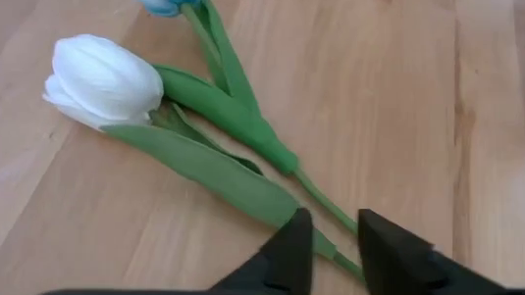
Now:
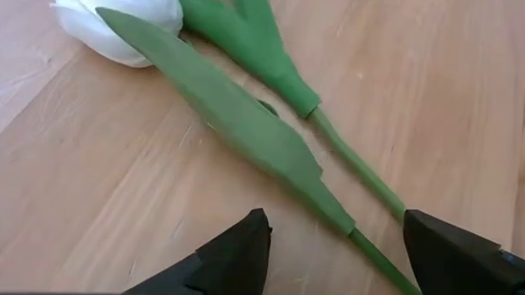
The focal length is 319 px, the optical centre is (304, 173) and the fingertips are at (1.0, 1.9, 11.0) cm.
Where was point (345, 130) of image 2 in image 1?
[319, 170]
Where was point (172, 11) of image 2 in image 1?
[154, 90]
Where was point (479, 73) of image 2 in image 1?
[418, 104]
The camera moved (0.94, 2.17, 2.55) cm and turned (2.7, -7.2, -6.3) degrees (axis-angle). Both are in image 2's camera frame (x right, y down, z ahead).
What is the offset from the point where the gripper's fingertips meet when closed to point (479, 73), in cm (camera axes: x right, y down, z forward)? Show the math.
Same point in image 1: (418, 104)
Lens distortion: small
Without the rotation = (418, 104) rotated by (-2.7, 7.2, 6.3) degrees = (471, 132)
Parallax in y = 132 − 73 = 59 px
Pixels from centre = 132 − 173 = -41 px
Depth = (focal length × move down − pixels from centre × move ahead) / parallax = (319 × 2.17 − (-41) × 2.55) / 59 = (692.23 − (-104.55)) / 59 = 796.78 / 59 = 13.5 cm
Right of the camera = (x − centre x) × depth / focal length = (479 − 304) × 13.5 / 319 = 7.4 cm
Down from the camera = (y − centre y) × depth / focal length = (73 − 173) × 13.5 / 319 = -4.2 cm
From the fingertips = (right, down, depth) − fingertips = (7.4, -4.2, 13.5) − (1.0, 1.9, 11.0) = (6.4, -6.1, 2.5) cm
Would the fingertips close on that exact spot? no
